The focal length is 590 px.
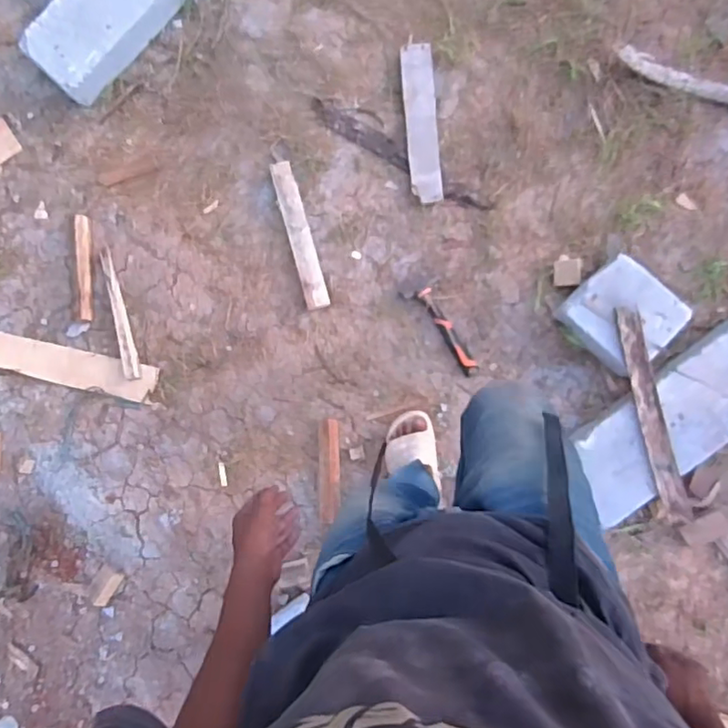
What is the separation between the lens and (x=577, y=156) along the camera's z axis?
1477 mm

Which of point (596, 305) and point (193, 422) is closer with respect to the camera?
point (596, 305)

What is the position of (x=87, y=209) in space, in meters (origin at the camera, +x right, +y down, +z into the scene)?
(-0.724, -0.404, 1.551)

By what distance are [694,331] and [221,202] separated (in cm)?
120.7

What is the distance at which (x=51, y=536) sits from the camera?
5.045 feet

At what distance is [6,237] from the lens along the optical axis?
5.168ft

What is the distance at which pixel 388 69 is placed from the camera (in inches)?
59.30

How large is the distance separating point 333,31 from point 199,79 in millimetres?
370

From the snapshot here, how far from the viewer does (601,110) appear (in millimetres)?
1466

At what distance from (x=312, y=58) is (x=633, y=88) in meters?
0.812

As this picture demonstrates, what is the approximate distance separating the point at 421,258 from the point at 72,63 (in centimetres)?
99.9

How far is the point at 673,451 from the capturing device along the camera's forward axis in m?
1.303

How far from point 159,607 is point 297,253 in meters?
0.956

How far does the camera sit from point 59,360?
1.570 meters

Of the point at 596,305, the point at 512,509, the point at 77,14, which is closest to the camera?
the point at 512,509

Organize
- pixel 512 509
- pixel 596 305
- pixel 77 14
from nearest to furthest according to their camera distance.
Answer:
pixel 512 509 → pixel 596 305 → pixel 77 14

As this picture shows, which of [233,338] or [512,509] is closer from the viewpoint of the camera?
[512,509]

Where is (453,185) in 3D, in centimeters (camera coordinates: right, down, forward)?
(22.7, -45.1, 149.9)

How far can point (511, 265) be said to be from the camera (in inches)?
58.18

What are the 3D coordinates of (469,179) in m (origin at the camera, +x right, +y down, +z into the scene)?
(0.267, -0.467, 1.501)

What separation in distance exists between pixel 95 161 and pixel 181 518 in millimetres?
962

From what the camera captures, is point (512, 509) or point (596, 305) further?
point (596, 305)

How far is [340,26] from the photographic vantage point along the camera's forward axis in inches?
59.70
